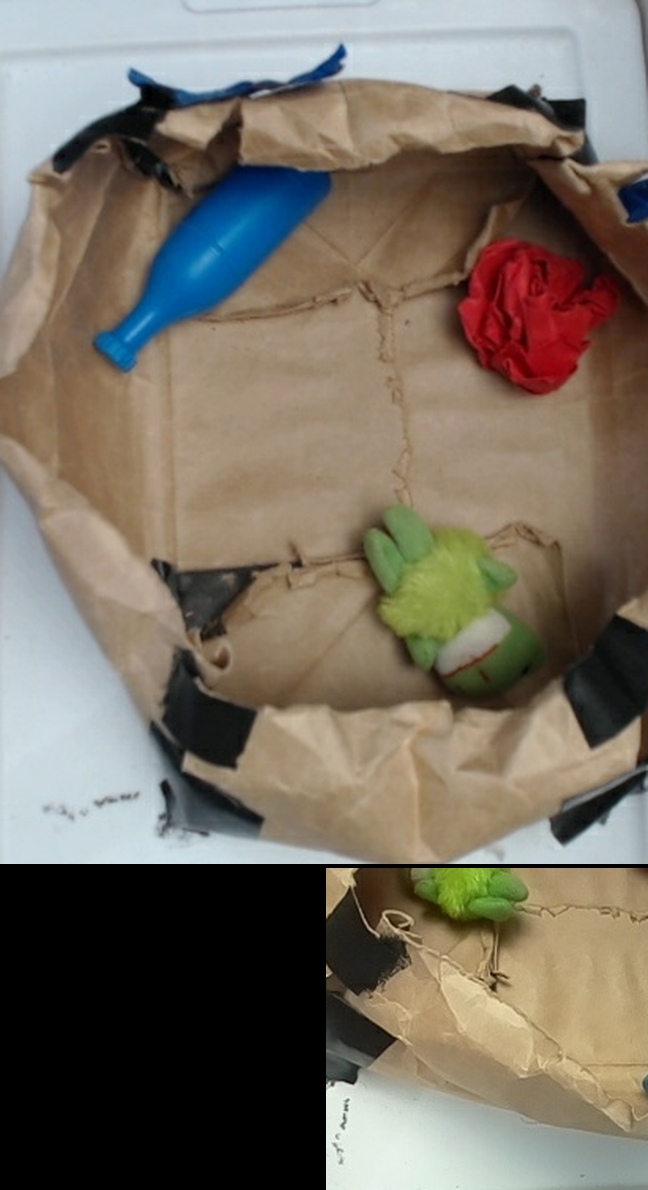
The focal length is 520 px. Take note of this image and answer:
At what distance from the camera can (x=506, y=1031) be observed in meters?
0.169

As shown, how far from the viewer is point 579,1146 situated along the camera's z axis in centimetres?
27.5

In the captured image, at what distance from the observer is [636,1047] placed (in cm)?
28.9

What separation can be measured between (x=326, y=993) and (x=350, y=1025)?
0.019 m

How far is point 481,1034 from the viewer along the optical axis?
0.559 ft

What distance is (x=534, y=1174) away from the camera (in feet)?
0.891

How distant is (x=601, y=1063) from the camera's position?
286 millimetres

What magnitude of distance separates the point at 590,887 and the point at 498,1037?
0.173 m

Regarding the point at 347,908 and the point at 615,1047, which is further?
the point at 615,1047

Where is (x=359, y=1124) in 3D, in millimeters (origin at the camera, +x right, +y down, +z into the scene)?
(-70, 51, 281)

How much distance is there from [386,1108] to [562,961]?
0.127 metres

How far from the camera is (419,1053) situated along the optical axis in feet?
0.624

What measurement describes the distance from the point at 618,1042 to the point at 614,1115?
0.126m

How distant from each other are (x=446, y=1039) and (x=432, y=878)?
0.135m

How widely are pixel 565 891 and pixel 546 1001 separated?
6.6 centimetres

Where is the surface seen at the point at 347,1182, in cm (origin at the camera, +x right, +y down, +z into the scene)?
(-7.6, 8.2, 27.3)

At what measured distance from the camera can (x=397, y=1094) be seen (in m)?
0.284

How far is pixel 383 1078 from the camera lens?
28.6 cm

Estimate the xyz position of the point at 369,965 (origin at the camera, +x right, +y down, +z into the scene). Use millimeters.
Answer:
(-39, -21, 177)
